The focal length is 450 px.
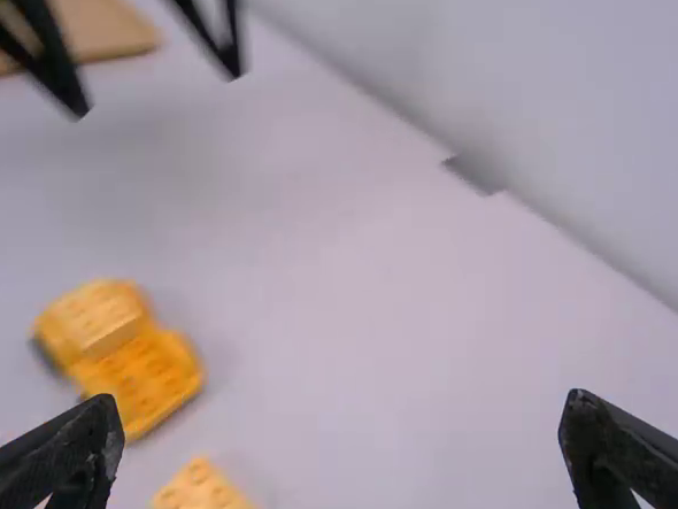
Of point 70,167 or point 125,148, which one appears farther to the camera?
point 125,148

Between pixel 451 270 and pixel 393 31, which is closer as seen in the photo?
pixel 451 270

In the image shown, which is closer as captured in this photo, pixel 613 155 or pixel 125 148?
pixel 125 148

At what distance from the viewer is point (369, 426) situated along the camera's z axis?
0.28 meters

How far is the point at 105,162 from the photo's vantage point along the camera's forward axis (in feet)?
1.25

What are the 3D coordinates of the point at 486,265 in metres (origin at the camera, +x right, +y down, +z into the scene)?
(0.132, 0.010, 0.402)

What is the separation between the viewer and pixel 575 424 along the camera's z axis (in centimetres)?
8.9

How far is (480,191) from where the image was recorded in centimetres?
48.1

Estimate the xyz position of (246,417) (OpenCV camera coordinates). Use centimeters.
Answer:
(-5.5, 9.6, 26.6)

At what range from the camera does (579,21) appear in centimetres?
40.3

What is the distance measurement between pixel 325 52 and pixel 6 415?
0.57 metres

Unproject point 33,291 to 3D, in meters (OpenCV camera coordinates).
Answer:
(-0.197, 0.024, 0.289)

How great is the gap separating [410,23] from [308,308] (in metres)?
0.38

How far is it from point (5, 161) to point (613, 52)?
523 millimetres

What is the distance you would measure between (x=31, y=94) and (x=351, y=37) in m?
0.38

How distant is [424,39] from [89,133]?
37.2 cm

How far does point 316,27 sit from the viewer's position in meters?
0.63

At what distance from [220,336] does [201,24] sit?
7.54 inches

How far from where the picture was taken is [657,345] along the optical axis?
38.4 cm

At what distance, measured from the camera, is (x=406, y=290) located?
361 millimetres

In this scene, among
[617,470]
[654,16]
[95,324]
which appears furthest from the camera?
[654,16]

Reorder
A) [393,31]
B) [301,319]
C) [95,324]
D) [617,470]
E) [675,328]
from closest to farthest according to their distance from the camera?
[617,470]
[95,324]
[301,319]
[675,328]
[393,31]

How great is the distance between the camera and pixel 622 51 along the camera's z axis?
38.9 centimetres
